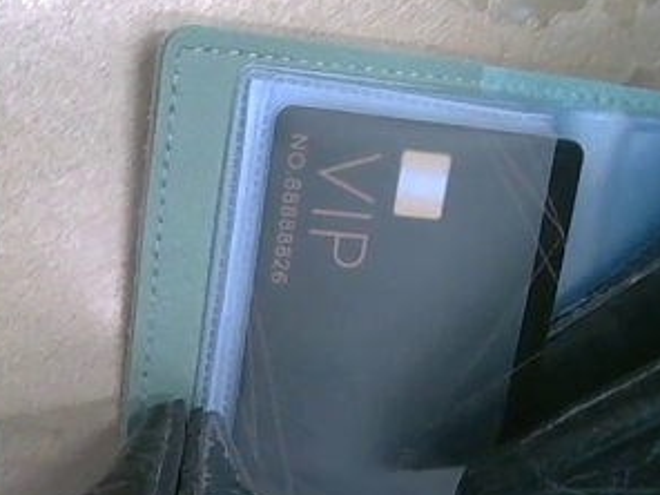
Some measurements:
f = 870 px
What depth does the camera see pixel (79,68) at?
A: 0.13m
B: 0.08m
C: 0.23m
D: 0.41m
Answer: A
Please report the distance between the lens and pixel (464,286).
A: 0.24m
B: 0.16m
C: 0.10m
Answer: B
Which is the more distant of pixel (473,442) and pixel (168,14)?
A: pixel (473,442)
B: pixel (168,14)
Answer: A
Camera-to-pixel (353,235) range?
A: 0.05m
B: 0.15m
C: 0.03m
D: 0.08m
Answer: B
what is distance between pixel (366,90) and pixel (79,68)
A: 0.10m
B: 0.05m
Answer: B
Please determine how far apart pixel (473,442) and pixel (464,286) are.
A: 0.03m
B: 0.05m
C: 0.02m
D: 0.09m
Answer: A
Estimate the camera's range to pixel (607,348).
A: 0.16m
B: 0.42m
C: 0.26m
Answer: A
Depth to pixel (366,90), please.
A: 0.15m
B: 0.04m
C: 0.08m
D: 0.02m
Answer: A
